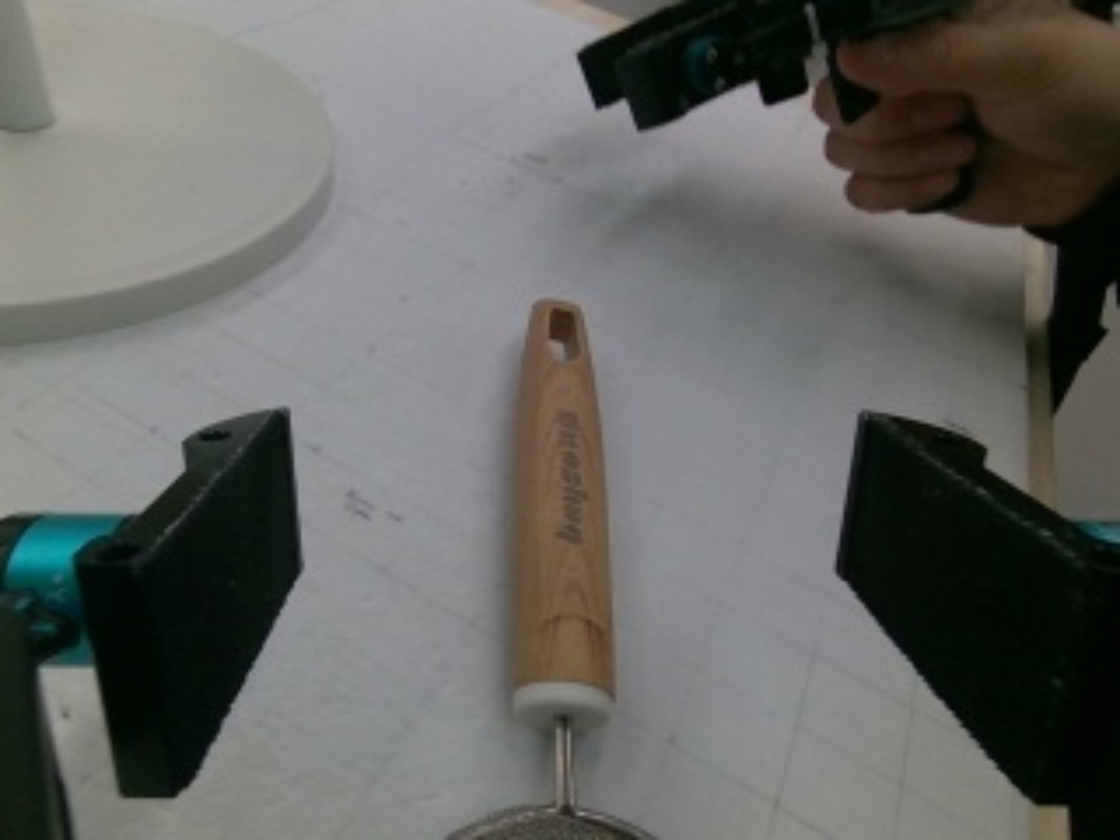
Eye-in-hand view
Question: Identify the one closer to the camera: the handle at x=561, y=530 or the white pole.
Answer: handle

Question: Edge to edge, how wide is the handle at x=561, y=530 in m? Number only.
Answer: 0.020

